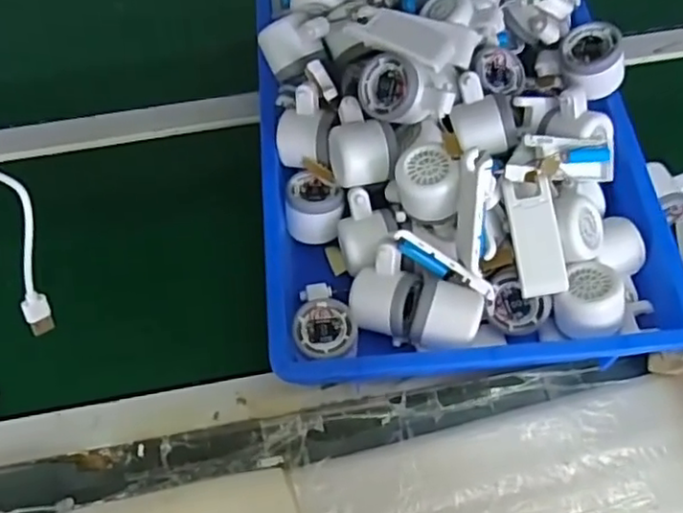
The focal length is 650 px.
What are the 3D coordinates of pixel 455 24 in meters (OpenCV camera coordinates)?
(0.109, -0.223, 0.628)

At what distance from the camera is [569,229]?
1.822 ft

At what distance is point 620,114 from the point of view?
0.653 metres

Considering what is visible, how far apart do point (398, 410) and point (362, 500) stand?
0.085 m

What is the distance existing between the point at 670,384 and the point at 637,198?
17.4 centimetres

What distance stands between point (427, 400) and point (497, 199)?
7.52 inches

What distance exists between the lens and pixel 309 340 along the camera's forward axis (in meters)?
0.562

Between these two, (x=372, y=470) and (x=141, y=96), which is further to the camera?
(x=141, y=96)

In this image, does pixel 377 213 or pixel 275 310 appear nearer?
pixel 275 310

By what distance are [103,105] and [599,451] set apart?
718mm

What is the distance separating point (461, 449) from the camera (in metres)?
0.559

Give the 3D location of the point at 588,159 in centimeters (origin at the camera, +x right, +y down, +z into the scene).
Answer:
(24.1, -9.4, 63.4)

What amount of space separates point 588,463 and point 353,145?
0.346 m

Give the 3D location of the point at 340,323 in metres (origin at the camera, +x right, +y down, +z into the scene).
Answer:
(-0.001, 0.059, 0.568)

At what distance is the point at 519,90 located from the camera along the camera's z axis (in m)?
0.655

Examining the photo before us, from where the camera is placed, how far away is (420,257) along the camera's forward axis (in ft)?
1.913

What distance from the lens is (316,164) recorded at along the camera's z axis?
0.636 meters

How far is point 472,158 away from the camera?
1.777ft

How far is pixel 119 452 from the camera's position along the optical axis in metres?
0.567

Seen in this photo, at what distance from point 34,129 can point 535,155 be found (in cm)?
57.2

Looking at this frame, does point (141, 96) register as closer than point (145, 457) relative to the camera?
No
